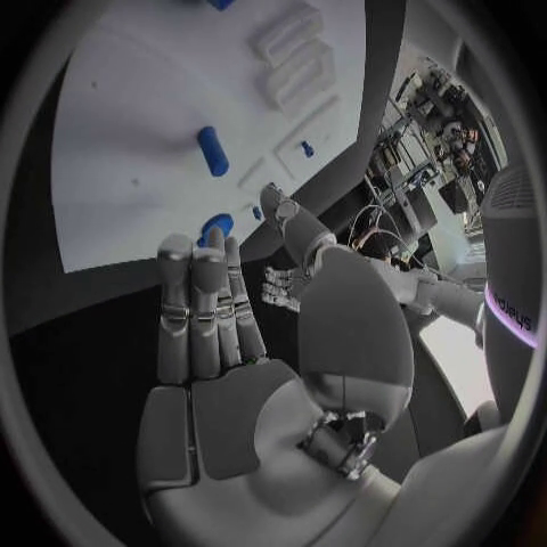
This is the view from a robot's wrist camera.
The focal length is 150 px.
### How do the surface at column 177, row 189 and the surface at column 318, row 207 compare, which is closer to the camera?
The surface at column 177, row 189.

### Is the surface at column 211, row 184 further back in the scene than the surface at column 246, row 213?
No.

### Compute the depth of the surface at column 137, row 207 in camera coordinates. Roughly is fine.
5 inches.

